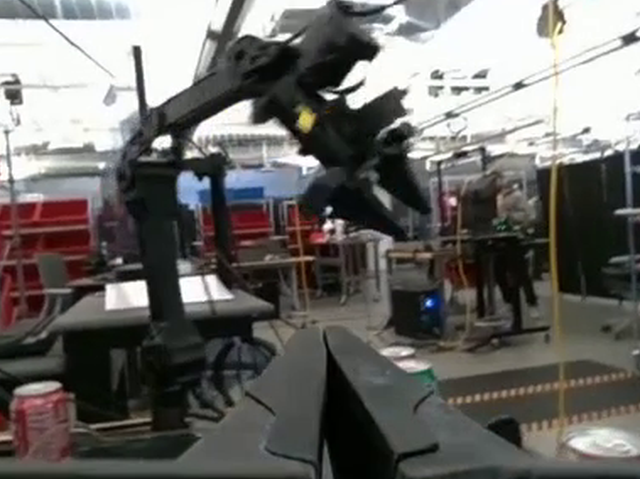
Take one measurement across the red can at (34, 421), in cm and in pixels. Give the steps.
Physical span ~ 6.5 cm
Edges: (12, 421), (70, 421)
Span in the image = 70 - 12 = 58 px
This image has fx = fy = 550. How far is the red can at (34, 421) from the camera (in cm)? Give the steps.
Depth = focal length * physical span / span in the image = 550 * 6.5 / 58 = 61.6 cm
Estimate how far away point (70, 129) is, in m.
4.784
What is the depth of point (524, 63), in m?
5.391
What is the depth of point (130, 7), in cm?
410.9
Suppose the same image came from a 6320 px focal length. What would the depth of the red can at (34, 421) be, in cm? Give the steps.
Depth = focal length * physical span / span in the image = 6320 * 6.5 / 58 = 708.3 cm
